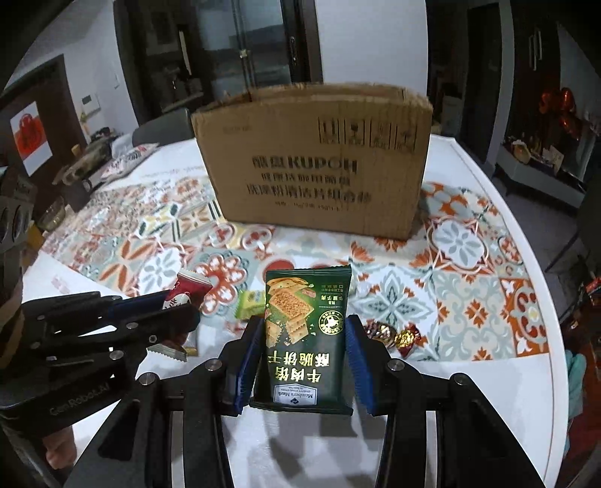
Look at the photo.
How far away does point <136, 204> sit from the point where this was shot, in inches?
It's about 15.8 in away.
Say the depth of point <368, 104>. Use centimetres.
Close to 14.6 cm.
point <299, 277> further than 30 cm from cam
nope
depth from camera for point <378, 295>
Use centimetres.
Roughly 20.8 cm from the viewpoint.
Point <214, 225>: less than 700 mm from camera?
yep
